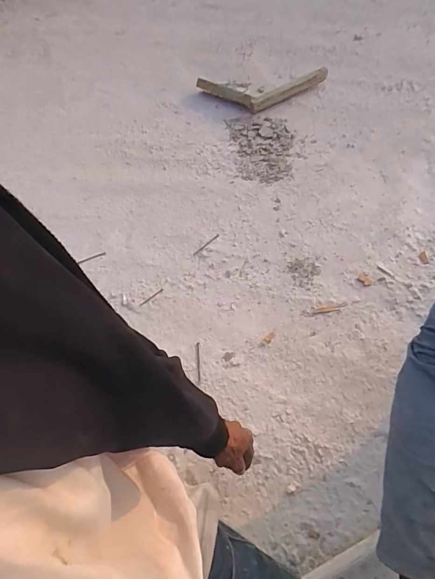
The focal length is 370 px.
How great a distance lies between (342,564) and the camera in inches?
25.32

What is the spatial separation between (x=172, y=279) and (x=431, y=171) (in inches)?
37.50

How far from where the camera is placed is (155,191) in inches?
52.29

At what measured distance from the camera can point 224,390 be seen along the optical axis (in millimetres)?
867

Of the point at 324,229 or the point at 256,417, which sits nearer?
the point at 256,417

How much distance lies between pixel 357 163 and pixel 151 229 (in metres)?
0.75

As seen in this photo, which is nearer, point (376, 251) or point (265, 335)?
point (265, 335)

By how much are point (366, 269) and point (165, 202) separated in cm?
68.4

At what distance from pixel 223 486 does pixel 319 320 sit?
45.7 cm

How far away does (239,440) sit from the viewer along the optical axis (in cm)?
60.1

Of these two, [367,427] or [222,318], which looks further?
[222,318]

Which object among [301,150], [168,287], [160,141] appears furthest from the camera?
[160,141]

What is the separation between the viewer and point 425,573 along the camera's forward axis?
35.2cm

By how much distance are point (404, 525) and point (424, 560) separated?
0.099 ft

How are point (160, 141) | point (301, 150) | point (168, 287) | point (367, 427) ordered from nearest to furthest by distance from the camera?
1. point (367, 427)
2. point (168, 287)
3. point (301, 150)
4. point (160, 141)

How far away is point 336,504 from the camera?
721mm

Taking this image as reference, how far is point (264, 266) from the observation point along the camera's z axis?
107.0cm

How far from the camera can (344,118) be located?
1452 millimetres

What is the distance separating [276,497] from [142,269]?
715 mm

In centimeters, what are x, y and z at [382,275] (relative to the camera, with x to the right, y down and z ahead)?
(45.2, -3.9, 101.7)

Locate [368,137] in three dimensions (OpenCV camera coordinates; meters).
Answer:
(0.561, -0.566, 1.384)

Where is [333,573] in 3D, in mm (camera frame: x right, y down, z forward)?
(199, 487, 638)

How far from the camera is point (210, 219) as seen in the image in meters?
1.22
